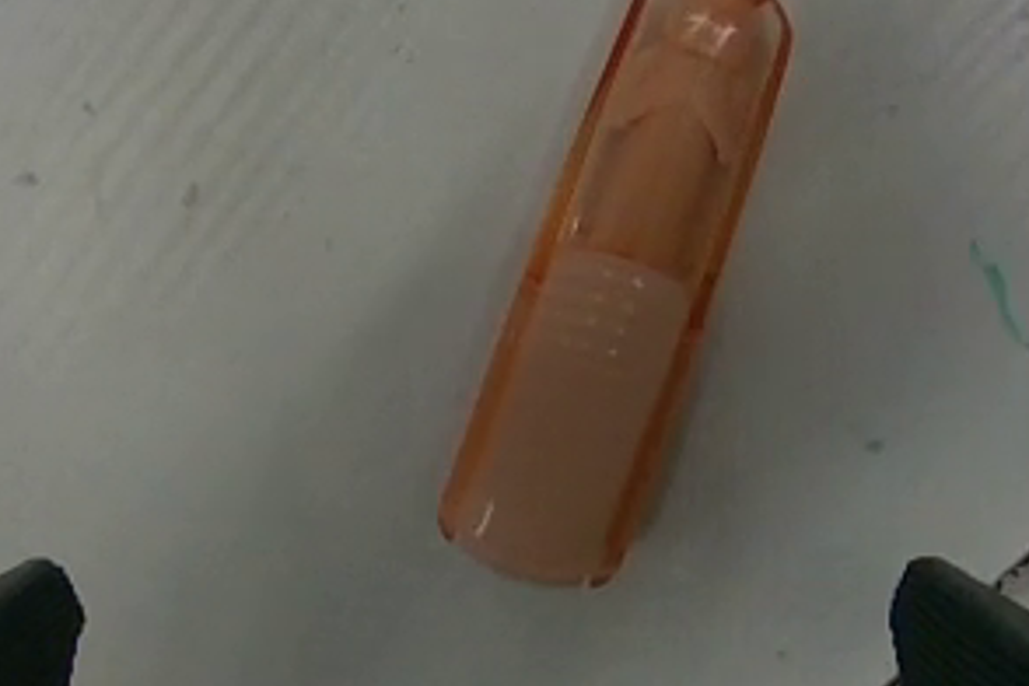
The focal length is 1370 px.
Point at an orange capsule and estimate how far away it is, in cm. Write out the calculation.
Pixel: (579, 397)
Edge pixels: (537, 240), (708, 301)
Apparent size = sqrt((708 - 537)^2 + (301 - 240)^2) = 182 px
Physical size ≈ 2.3 cm
Depth = focal length * physical size / apparent size = 1370 * 2.3 / 182 = 17.3 cm
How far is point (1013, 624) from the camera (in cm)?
12.3
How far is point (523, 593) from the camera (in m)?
0.20
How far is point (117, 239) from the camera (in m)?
0.19
